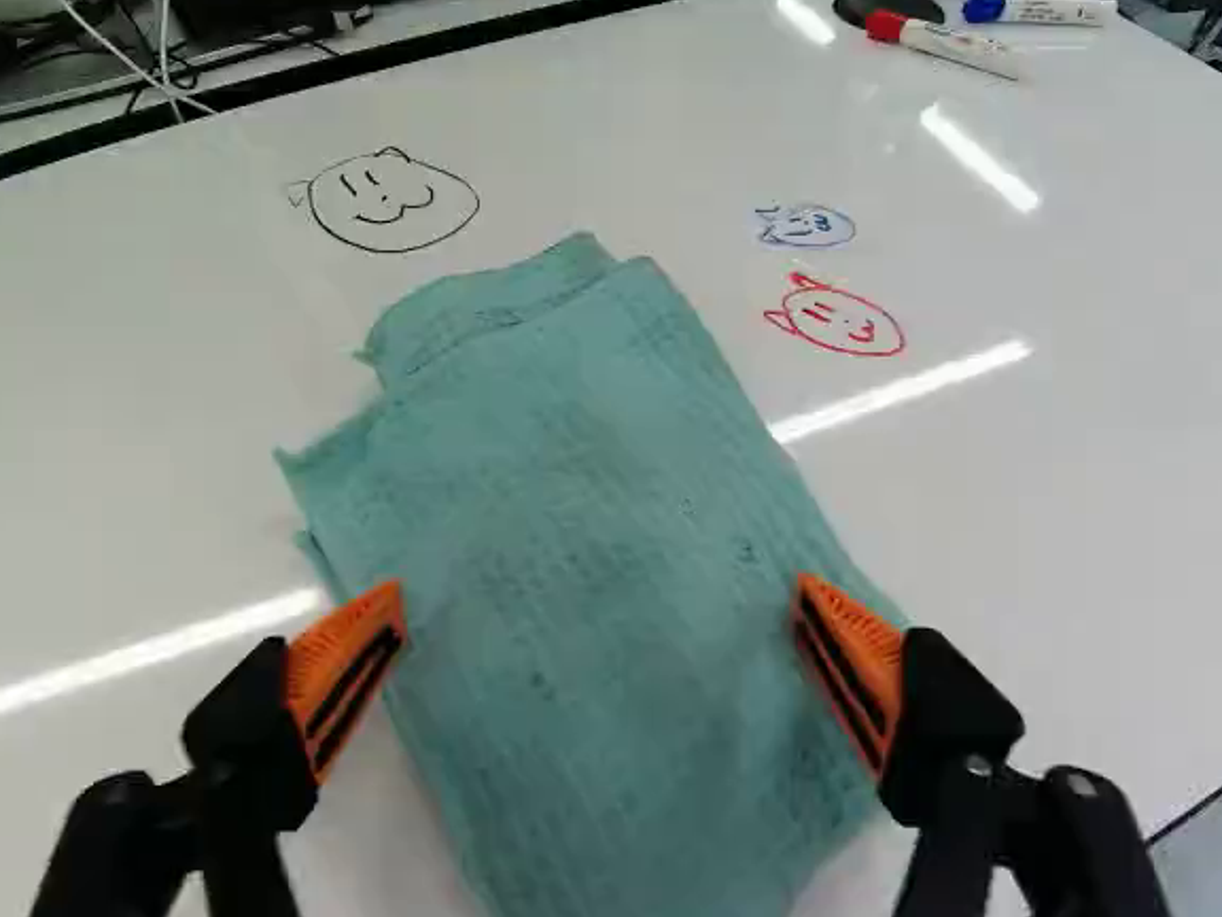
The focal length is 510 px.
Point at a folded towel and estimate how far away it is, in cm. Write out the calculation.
Position in the image: (578, 529)
Edges: (392, 725), (823, 519)
Apparent size = √((823 - 392)² + (725 - 519)²) = 478 px
Physical size ≈ 17.2 cm
Depth = focal length · physical size / apparent size = 510 · 17.2 / 478 = 18.4 cm
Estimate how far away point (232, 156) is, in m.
0.347
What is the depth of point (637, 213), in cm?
30.3
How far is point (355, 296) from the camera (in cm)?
28.0
